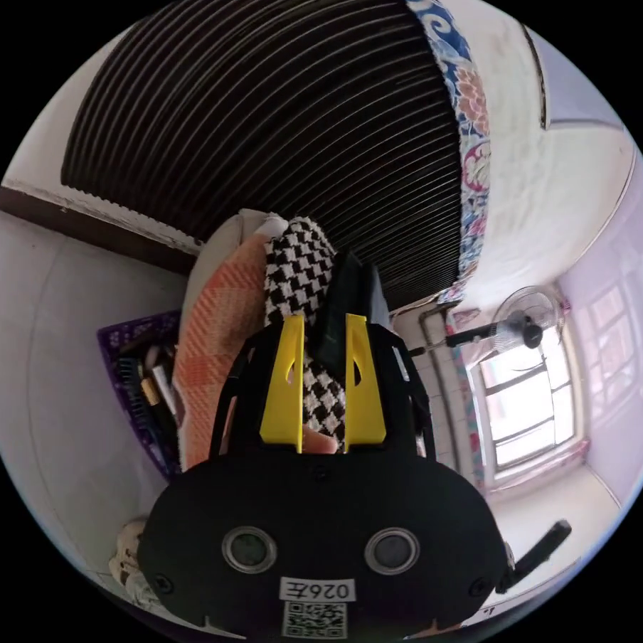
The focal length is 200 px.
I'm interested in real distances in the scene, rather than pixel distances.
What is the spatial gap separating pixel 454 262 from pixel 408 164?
0.930 meters

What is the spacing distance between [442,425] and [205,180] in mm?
2893

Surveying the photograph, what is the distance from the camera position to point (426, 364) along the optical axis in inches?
87.77

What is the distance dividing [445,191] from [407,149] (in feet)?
1.001

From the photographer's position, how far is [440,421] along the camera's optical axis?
1980 millimetres

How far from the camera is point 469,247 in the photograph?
41.82 inches

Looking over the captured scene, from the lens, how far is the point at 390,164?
0.541 meters

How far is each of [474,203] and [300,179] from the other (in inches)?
34.48

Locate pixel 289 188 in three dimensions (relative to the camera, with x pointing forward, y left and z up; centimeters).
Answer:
(56.9, 10.7, 43.7)

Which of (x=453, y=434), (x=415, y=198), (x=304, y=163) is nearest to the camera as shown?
(x=304, y=163)

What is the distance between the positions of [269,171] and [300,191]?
5.22 inches

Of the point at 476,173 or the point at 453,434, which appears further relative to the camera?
the point at 453,434

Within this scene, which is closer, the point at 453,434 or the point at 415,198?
the point at 415,198

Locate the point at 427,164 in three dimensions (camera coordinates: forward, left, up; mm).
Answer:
(539, -388, 581)

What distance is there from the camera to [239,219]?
0.553 m

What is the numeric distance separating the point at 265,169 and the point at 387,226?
22.73 inches

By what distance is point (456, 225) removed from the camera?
85.6cm

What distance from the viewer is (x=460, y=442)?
1.773 m

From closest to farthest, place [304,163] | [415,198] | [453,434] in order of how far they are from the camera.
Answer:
[304,163]
[415,198]
[453,434]

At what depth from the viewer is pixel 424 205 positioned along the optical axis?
731 mm

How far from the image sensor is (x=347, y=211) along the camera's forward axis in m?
0.711

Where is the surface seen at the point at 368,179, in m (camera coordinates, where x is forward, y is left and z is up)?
(0.589, -0.161, 0.500)

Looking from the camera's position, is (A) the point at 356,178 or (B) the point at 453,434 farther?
(B) the point at 453,434
